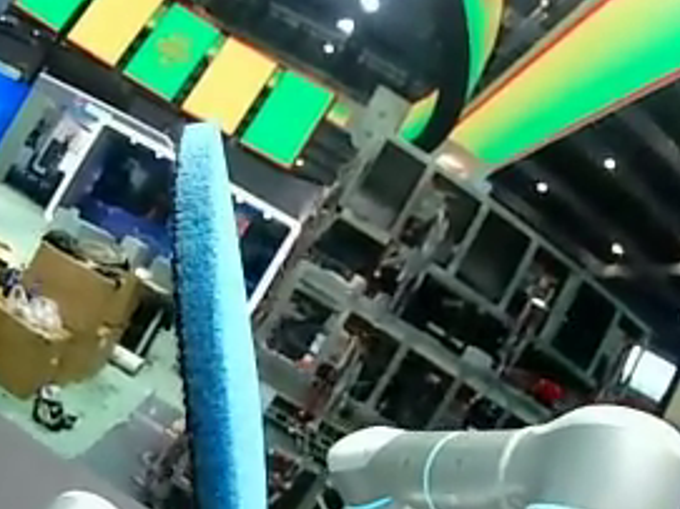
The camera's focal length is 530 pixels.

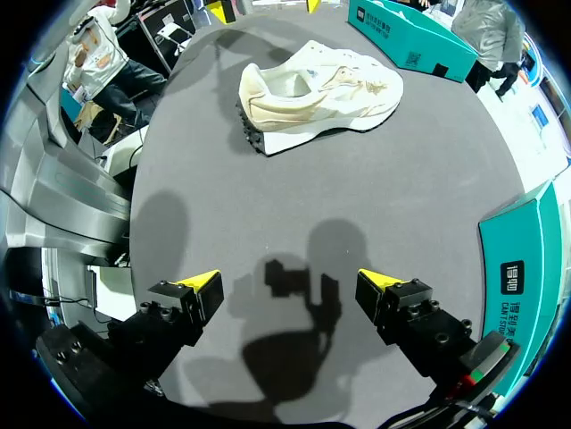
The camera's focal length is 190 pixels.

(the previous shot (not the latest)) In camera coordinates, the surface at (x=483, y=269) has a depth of 242 cm.
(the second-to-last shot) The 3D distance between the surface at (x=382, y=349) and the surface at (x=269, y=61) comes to 604 cm.
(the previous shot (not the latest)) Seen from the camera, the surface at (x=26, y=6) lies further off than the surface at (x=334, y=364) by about 357 cm.
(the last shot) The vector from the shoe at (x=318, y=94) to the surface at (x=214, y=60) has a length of 41 cm.
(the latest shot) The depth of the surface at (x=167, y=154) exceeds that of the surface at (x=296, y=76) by 8 cm.
